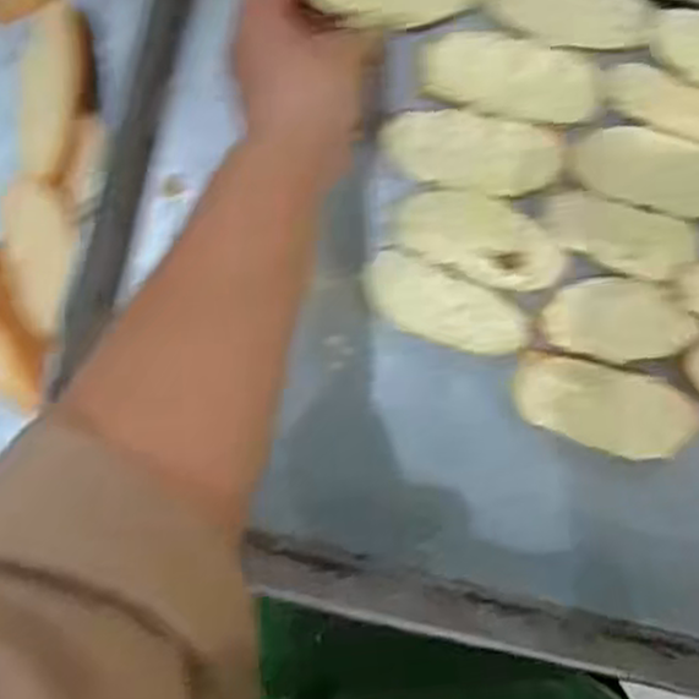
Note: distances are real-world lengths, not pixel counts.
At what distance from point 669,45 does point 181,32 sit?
27.1 cm

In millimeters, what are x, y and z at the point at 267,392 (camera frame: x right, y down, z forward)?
(-31, 16, 365)

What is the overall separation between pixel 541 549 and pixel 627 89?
0.27 metres

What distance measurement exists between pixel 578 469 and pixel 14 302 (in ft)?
1.08

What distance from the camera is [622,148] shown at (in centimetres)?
49.2

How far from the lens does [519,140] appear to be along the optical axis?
49.5 cm

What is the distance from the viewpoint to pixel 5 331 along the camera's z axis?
52.4 cm

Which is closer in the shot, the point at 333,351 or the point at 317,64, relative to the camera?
the point at 317,64

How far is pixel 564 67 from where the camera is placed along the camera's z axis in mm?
489

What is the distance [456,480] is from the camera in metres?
0.54

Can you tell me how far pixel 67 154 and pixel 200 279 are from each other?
0.694ft

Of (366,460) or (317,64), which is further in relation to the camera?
(366,460)

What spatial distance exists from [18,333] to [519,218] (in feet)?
0.93

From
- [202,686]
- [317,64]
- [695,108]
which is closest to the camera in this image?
[202,686]

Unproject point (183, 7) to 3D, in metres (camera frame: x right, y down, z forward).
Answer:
(-0.091, -0.189, 0.502)

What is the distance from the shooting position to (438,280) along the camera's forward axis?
19.37 inches

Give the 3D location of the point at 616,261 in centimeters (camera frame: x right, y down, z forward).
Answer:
(14.9, -4.9, 49.8)

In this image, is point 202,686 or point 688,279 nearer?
point 202,686

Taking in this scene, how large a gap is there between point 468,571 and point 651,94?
289 mm

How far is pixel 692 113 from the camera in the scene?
19.29 inches

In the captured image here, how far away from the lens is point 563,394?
1.680ft

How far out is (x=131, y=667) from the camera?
0.24 meters

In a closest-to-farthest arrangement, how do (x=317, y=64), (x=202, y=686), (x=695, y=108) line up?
1. (x=202, y=686)
2. (x=317, y=64)
3. (x=695, y=108)
